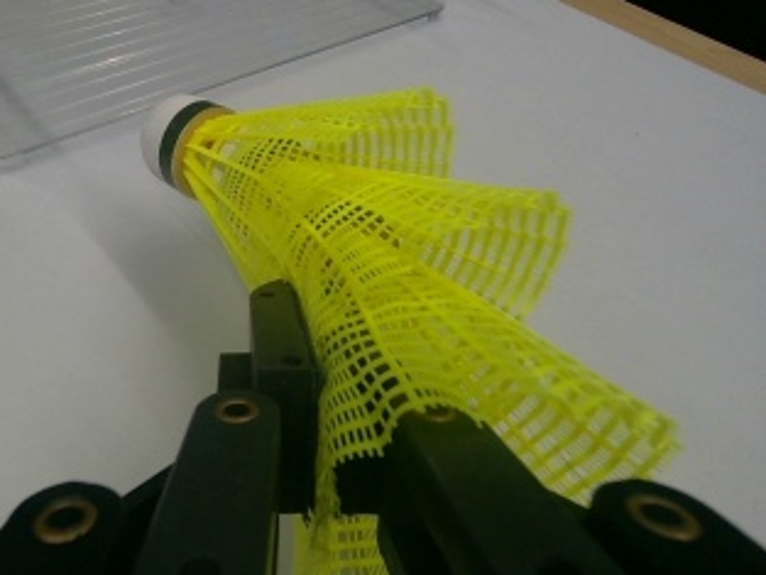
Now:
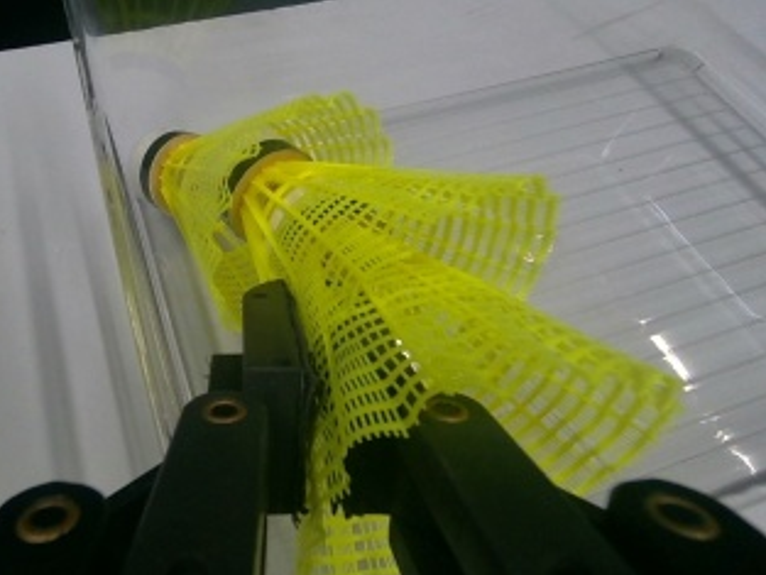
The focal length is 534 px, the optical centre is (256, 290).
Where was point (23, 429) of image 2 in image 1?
out of view
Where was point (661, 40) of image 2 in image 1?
out of view
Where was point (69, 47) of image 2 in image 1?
out of view
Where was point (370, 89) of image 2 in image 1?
out of view
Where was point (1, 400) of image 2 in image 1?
out of view
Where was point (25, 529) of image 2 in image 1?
on the gripper
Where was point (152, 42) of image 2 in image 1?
out of view
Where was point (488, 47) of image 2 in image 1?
out of view
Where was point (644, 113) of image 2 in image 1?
out of view
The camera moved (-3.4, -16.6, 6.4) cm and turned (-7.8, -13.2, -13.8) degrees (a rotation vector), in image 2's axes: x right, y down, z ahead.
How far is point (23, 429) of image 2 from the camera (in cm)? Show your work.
Match in image 1: out of view, so can't triangulate
Estimated depth ≈ 15.3 cm
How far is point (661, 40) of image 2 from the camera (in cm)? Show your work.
Match in image 1: out of view, so can't triangulate
Estimated depth ≈ 24.1 cm
